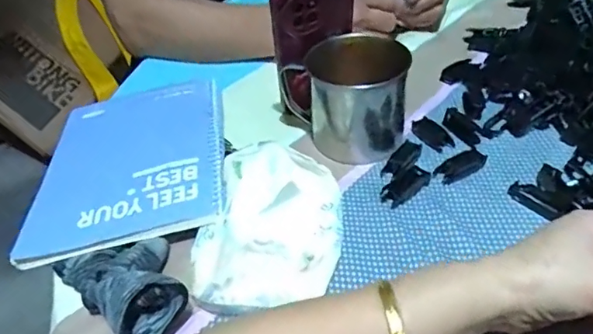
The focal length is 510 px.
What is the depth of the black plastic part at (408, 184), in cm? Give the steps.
Opposite edges: (383, 202), (424, 170)
Real size ≈ 4.4 cm
Size in pixels = √((424 - 383)² + (202 - 170)²) = 52 px
Distance = focal length × real size / size in pixels = 510 × 4.4 / 52 = 43.2 cm
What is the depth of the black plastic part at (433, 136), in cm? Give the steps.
Opposite edges: (418, 120), (452, 147)
Real size ≈ 4.2 cm
Size in pixels = √((452 - 418)² + (147 - 120)²) = 43 px
Distance = focal length × real size / size in pixels = 510 × 4.2 / 43 = 49.8 cm
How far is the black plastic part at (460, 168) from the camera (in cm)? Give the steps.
Opposite edges: (434, 176), (480, 152)
Real size ≈ 4.5 cm
Size in pixels = √((480 - 434)² + (176 - 152)²) = 52 px
Distance = focal length × real size / size in pixels = 510 × 4.5 / 52 = 44.1 cm
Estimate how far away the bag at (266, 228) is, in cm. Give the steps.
Opposite edges: (266, 141), (266, 307)
Real size ≈ 12.7 cm
Size in pixels = 307 - 141 = 166 px
Distance = focal length × real size / size in pixels = 510 × 12.7 / 166 = 39.0 cm
